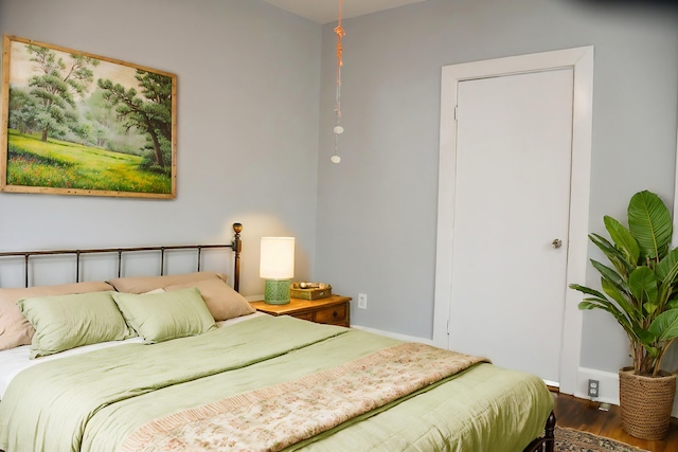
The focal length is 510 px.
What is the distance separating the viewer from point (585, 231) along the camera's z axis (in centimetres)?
335

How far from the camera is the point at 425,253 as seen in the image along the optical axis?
4066mm

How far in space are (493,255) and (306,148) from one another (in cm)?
187

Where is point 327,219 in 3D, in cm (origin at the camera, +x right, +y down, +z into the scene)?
(-10, -6, 462)

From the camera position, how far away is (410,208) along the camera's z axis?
414cm

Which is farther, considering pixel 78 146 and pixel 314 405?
pixel 78 146

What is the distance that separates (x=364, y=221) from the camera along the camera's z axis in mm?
4398

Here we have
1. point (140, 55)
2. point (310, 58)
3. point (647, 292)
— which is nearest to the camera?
point (647, 292)

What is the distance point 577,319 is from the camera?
11.1 feet

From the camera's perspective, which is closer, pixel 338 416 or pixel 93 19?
pixel 338 416

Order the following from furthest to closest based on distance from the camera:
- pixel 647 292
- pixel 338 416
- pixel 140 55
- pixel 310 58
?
1. pixel 310 58
2. pixel 140 55
3. pixel 647 292
4. pixel 338 416

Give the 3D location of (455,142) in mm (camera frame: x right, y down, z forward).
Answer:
(878, -634, 3895)

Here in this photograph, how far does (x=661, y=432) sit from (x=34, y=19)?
4124mm

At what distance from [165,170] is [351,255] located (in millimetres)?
1746

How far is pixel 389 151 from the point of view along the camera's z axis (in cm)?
425

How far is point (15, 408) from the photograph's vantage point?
1992mm

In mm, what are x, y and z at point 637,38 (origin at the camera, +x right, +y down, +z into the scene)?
(1846, -1161, 3184)

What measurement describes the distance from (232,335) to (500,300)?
199cm

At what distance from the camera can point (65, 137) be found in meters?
2.96

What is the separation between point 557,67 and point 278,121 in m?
2.15

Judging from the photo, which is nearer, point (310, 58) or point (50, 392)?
point (50, 392)

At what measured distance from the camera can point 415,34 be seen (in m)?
4.09

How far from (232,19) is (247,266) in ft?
6.23
